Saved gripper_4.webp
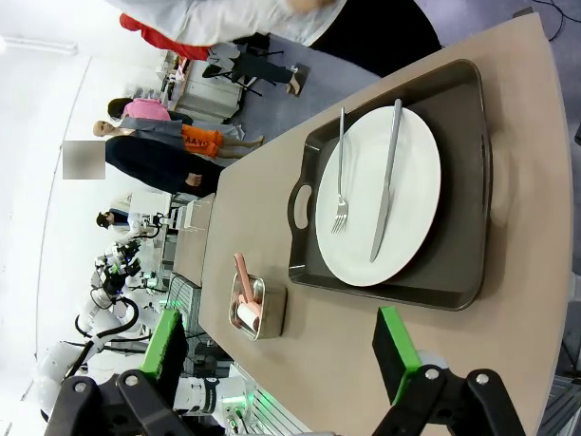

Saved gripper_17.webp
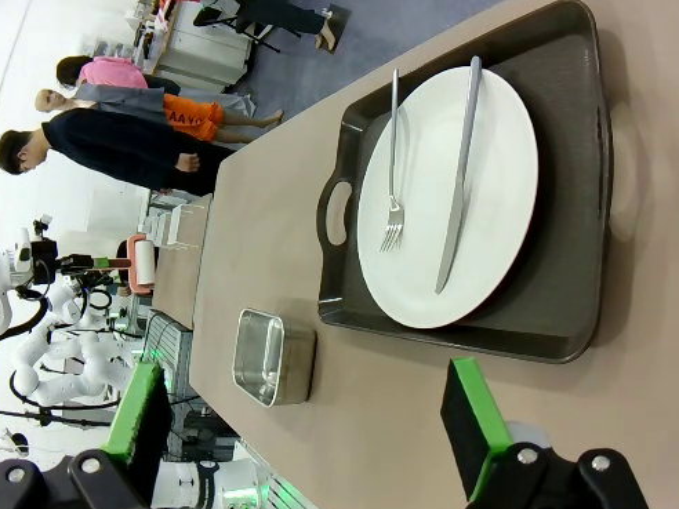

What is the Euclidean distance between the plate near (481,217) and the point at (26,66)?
Approximately 16.2 feet.
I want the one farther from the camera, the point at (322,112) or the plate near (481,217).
The point at (322,112).
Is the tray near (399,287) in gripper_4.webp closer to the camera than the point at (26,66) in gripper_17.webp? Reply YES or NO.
YES.
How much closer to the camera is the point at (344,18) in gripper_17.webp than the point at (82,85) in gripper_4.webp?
4.2 feet.
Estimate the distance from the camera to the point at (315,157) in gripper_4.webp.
Approximately 2.2 feet.
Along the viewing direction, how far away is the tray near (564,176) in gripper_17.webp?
Approximately 1.2 feet.
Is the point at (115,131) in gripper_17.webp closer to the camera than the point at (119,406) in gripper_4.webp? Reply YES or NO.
NO.
